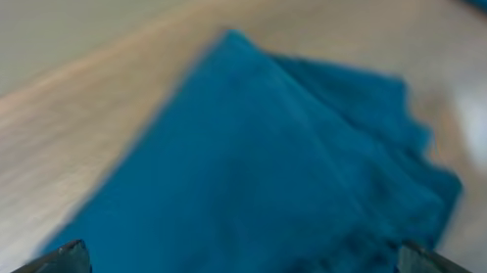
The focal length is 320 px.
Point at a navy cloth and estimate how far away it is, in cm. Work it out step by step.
Location: (252, 214)
Edge pixels: (112, 175), (452, 175)
Apparent span = 452 - 112 = 340 px
True span ≈ 30.1 cm
Distance = focal length * true span / apparent span = 320 * 30.1 / 340 = 28.3 cm
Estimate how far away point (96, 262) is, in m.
0.260
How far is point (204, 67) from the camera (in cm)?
34.3
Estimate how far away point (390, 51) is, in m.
0.333
